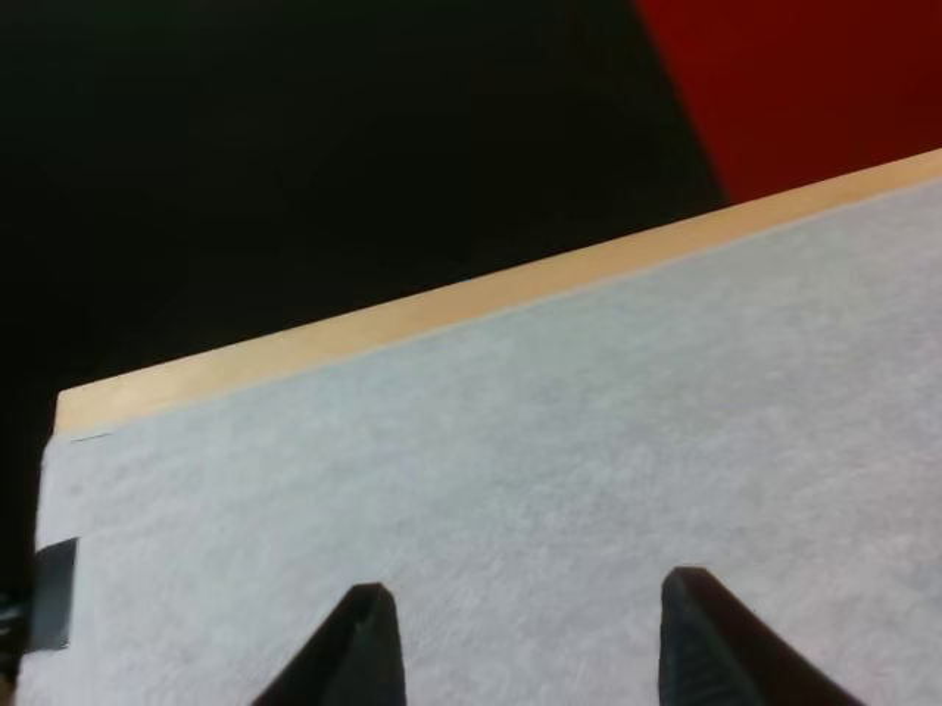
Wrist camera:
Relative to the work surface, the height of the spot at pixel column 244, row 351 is 0.0 cm.
